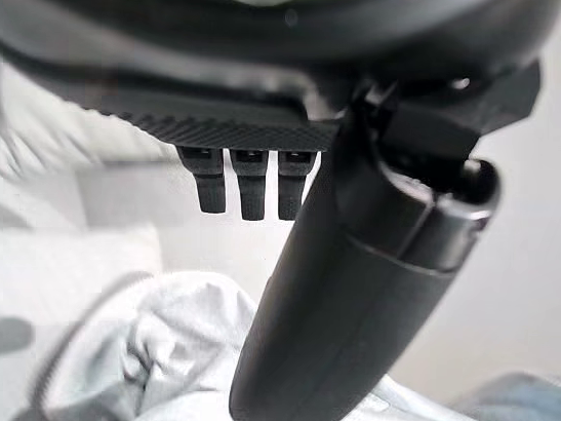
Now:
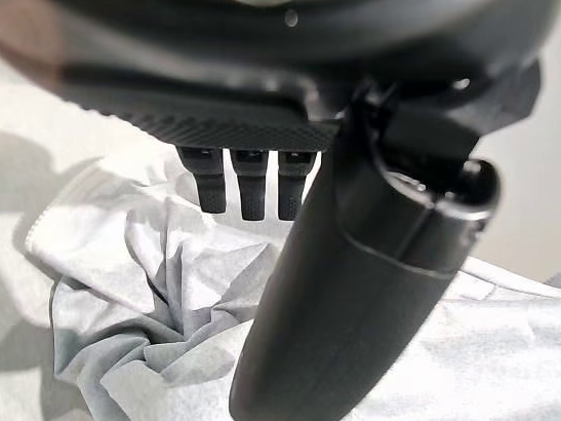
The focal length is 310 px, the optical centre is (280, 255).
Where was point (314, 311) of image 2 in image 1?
on the gripper
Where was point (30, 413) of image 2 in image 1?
out of view
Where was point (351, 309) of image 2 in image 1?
on the gripper
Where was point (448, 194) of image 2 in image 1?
on the gripper
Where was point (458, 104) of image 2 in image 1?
on the gripper
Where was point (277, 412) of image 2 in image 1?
on the gripper
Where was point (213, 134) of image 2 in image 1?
on the gripper
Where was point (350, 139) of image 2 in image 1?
on the gripper
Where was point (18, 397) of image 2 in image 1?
out of view
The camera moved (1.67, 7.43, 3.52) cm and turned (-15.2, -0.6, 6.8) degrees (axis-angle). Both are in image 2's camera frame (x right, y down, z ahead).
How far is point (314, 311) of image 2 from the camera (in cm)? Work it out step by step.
In image 1: it moves with the camera, so can't triangulate
Depth ≈ 6.6 cm
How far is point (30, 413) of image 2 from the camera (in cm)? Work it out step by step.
In image 1: out of view, so can't triangulate
Depth ≈ 18.2 cm
